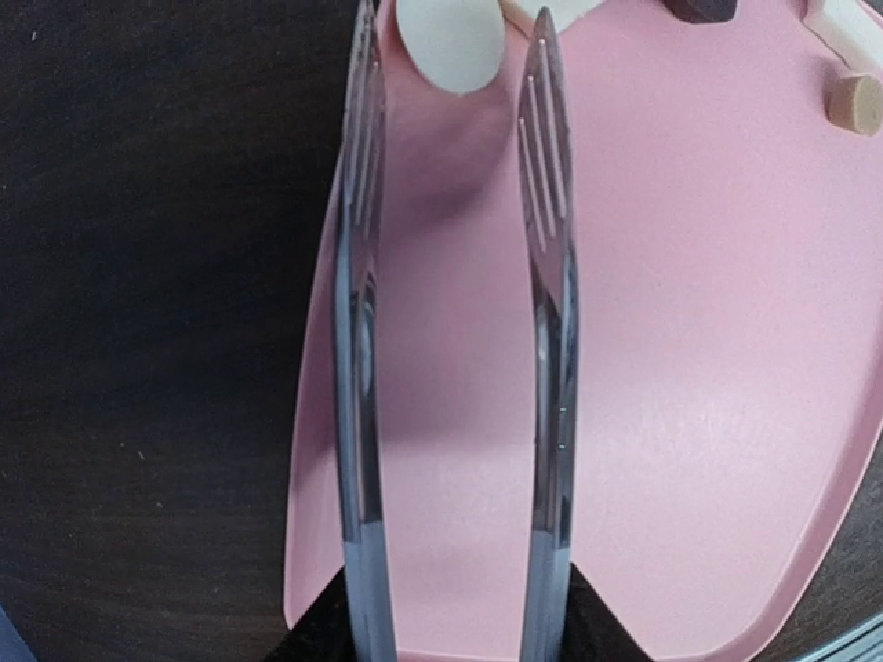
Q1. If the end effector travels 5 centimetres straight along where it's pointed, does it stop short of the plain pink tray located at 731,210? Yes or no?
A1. Yes

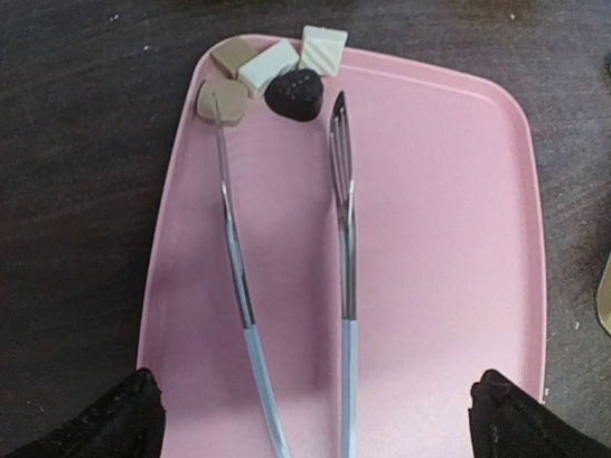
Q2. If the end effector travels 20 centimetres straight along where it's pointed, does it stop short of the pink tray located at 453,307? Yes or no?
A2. No

